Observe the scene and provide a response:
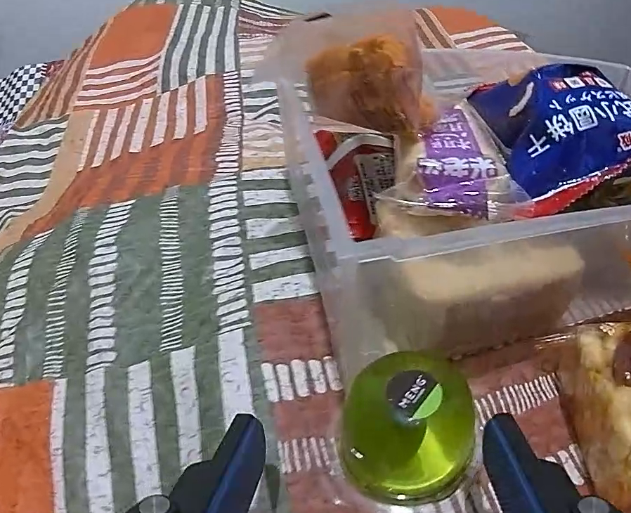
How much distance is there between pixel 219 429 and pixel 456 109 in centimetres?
18.5

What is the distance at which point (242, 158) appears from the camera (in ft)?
1.05

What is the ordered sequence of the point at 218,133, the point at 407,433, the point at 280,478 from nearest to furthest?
the point at 407,433 < the point at 280,478 < the point at 218,133

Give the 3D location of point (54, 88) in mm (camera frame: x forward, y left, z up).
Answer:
(498, 374, 246)

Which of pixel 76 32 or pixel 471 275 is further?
pixel 76 32

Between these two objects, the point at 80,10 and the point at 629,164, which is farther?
the point at 80,10

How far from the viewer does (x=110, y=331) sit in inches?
7.52

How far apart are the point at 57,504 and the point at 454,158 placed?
0.21 metres

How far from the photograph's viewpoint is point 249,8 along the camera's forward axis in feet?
2.25

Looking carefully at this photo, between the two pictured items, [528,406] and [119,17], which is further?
[119,17]

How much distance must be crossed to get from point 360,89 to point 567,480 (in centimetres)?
14.0

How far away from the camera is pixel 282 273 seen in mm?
204

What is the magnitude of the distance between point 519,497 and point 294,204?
0.631ft

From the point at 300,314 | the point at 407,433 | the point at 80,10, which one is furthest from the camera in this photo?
the point at 80,10

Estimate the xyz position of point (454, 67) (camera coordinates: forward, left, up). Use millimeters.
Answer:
(225, -76, 112)

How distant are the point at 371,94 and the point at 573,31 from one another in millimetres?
2010

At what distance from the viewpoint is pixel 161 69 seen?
501mm

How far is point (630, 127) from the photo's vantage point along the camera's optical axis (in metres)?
0.14

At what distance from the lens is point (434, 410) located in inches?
4.47

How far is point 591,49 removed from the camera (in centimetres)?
158.4

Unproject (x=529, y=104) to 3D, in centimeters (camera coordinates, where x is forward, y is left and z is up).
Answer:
(16.1, -8.8, 6.8)

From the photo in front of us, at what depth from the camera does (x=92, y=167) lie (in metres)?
0.41

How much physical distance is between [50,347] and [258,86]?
0.37m
